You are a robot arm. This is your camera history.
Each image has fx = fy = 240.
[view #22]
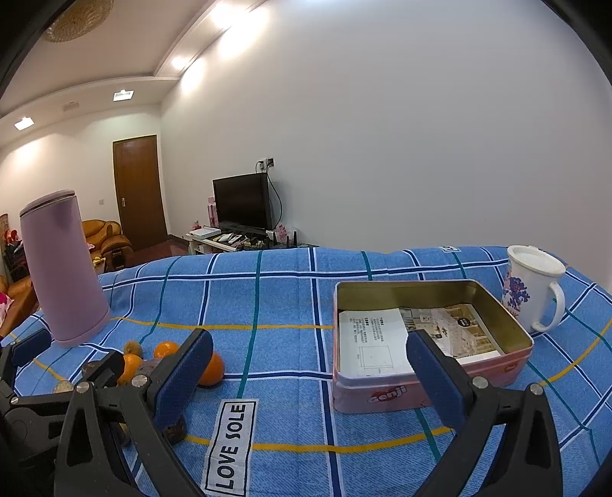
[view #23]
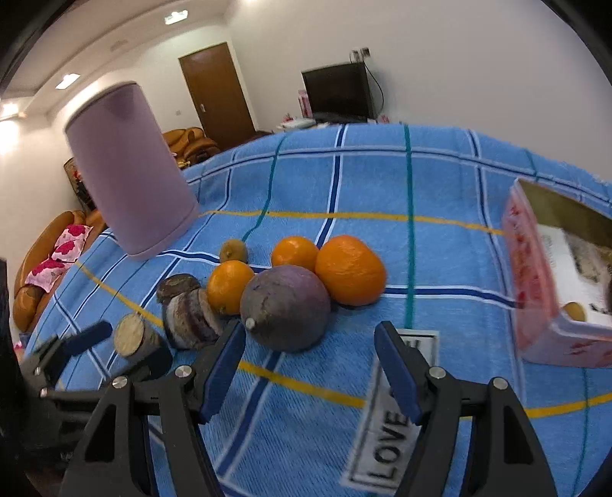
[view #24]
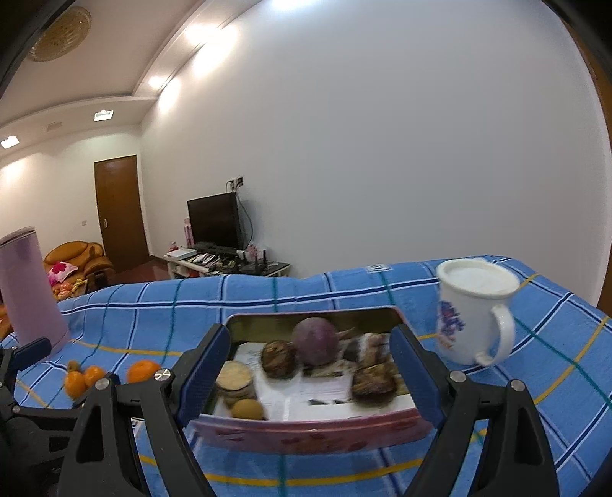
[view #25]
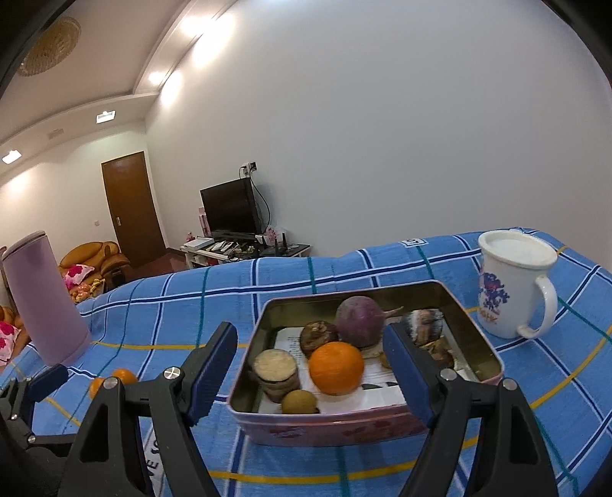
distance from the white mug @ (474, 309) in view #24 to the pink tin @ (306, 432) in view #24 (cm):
18
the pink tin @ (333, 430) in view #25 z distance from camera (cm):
12
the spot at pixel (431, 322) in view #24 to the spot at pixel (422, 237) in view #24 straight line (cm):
92
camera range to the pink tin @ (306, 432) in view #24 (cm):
13
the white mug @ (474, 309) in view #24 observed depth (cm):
18
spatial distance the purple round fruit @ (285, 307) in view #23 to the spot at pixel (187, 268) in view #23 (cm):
15
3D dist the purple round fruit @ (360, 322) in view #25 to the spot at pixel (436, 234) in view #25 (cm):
107
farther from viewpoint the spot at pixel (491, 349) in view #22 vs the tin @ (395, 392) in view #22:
spot at pixel (491, 349) in view #22
